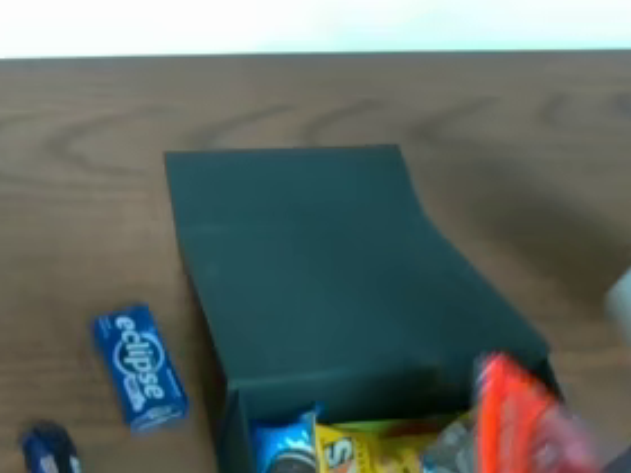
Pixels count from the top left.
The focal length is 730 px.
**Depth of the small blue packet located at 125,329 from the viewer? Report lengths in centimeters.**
46.8

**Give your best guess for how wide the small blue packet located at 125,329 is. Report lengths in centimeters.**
3.7

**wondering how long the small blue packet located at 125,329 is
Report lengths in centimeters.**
7.9

